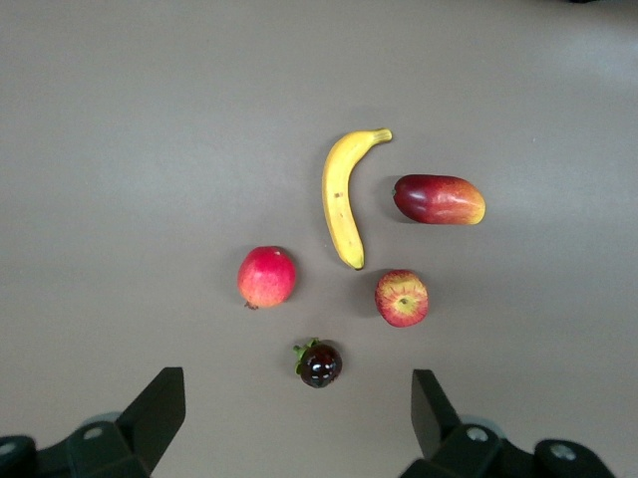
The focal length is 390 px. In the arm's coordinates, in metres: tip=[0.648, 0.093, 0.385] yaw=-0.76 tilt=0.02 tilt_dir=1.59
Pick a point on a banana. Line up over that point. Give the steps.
Banana: at (351, 148)
Where the gripper would land: (318, 266)
Offset right in the picture ≈ 0.046 m
Offset up in the picture ≈ 0.158 m
Picture right, in the arm's axes = (cos(yaw), sin(yaw)) = (cos(-0.76), sin(-0.76)) = (0.725, -0.689)
Picture up, in the arm's axes = (-sin(yaw), cos(yaw)) = (0.689, 0.725)
Move = offset right · picture right + offset up · picture up = 0.046 · (0.725, -0.689) + 0.158 · (0.689, 0.725) = (0.142, 0.083) m
Goal = tip + move = (0.648, 0.093) + (0.142, 0.083) = (0.790, 0.176) m
Distance to move = √(0.142² + 0.083²) = 0.164 m
Already lined up (within 0.02 m)? 0.164 ≥ 0.02, so no
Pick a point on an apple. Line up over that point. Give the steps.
Apple: at (402, 293)
Where the gripper would land: (318, 266)
Offset right in the picture ≈ 0.106 m
Offset up in the picture ≈ -0.027 m
Picture right, in the arm's axes = (cos(yaw), sin(yaw)) = (cos(-0.76), sin(-0.76)) = (0.725, -0.689)
Picture up, in the arm's axes = (-sin(yaw), cos(yaw)) = (0.689, 0.725)
Move = offset right · picture right + offset up · picture up = 0.106 · (0.725, -0.689) + (-0.027) · (0.689, 0.725) = (0.058, -0.093) m
Goal = tip + move = (0.648, 0.093) + (0.058, -0.093) = (0.706, 0.000) m
Distance to move = √(0.058² + (-0.093)²) = 0.110 m
Already lined up (within 0.02 m)? 0.110 ≥ 0.02, so no
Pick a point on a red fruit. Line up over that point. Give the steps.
Red fruit: at (266, 276)
Where the gripper would land: (318, 266)
Offset right in the picture ≈ -0.065 m
Offset up in the picture ≈ -0.003 m
Picture right, in the arm's axes = (cos(yaw), sin(yaw)) = (cos(-0.76), sin(-0.76)) = (0.725, -0.689)
Picture up, in the arm's axes = (-sin(yaw), cos(yaw)) = (0.689, 0.725)
Move = offset right · picture right + offset up · picture up = -0.065 · (0.725, -0.689) + (-0.003) · (0.689, 0.725) = (-0.049, 0.043) m
Goal = tip + move = (0.648, 0.093) + (-0.049, 0.043) = (0.599, 0.136) m
Distance to move = √((-0.049)² + 0.043²) = 0.065 m
Already lined up (within 0.02 m)? 0.065 ≥ 0.02, so no
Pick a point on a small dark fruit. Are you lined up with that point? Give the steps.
Small dark fruit: at (320, 363)
Where the gripper would land: (318, 266)
Offset right in the picture ≈ 0.000 m
Offset up in the picture ≈ -0.128 m
Picture right, in the arm's axes = (cos(yaw), sin(yaw)) = (cos(-0.76), sin(-0.76)) = (0.725, -0.689)
Picture up, in the arm's axes = (-sin(yaw), cos(yaw)) = (0.689, 0.725)
Move = offset right · picture right + offset up · picture up = 0.000 · (0.725, -0.689) + (-0.128) · (0.689, 0.725) = (-0.088, -0.093) m
Goal = tip + move = (0.648, 0.093) + (-0.088, -0.093) = (0.560, 0.000) m
Distance to move = √((-0.088)² + (-0.093)²) = 0.128 m
Lined up (within 0.02 m)? 0.128 ≥ 0.02, so no
